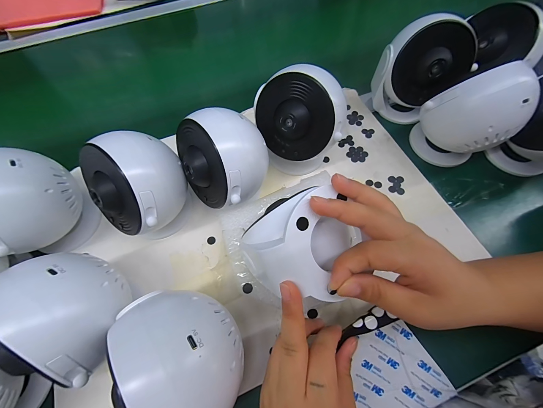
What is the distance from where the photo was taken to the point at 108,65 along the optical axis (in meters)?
0.96

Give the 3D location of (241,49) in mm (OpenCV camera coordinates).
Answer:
(-138, -716, 1089)

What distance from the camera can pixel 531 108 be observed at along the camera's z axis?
24.8cm

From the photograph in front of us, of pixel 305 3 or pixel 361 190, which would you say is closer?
pixel 361 190

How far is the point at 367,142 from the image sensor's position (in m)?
0.36

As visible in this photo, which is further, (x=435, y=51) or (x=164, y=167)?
(x=435, y=51)

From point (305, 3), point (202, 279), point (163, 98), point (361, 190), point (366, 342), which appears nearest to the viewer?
point (361, 190)

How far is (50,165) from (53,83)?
3.237ft

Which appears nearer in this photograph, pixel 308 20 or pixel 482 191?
pixel 482 191

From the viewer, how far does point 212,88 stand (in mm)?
1138

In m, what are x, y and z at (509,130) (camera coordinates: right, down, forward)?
(0.261, -0.080, 0.257)

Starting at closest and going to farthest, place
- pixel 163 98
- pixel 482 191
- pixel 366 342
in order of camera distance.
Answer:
1. pixel 366 342
2. pixel 482 191
3. pixel 163 98

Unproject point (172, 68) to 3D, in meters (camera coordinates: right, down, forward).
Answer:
(-0.439, -0.601, 1.046)

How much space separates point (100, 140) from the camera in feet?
0.71

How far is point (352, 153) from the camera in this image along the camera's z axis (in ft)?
1.15

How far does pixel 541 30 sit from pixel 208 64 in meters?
1.09

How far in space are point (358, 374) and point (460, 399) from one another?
11.3 centimetres

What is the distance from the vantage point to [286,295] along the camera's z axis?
0.16 meters

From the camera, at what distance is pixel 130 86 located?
1032 millimetres

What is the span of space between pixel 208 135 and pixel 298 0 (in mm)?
1107

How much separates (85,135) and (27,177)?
1.01 metres

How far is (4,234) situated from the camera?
220 mm

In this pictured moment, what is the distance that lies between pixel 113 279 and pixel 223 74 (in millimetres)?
1150
